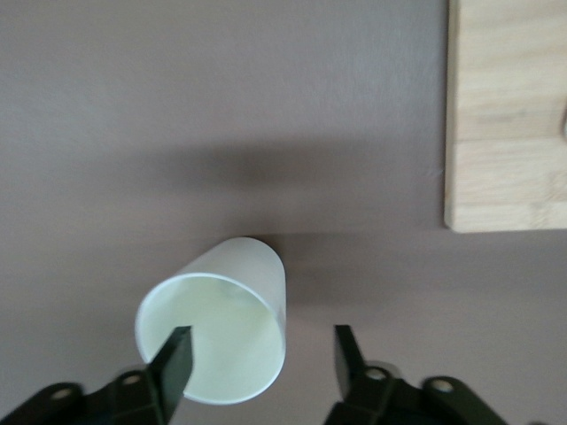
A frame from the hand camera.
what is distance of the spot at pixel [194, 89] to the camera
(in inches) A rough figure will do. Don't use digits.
nine inches
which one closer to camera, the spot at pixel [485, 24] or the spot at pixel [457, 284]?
the spot at pixel [485, 24]
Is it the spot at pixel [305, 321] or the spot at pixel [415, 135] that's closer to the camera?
the spot at pixel [415, 135]
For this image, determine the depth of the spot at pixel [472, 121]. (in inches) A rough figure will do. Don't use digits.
seven inches
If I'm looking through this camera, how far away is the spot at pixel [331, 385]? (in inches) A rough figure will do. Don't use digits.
ten inches
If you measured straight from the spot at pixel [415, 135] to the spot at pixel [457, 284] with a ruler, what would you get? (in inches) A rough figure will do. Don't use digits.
four inches
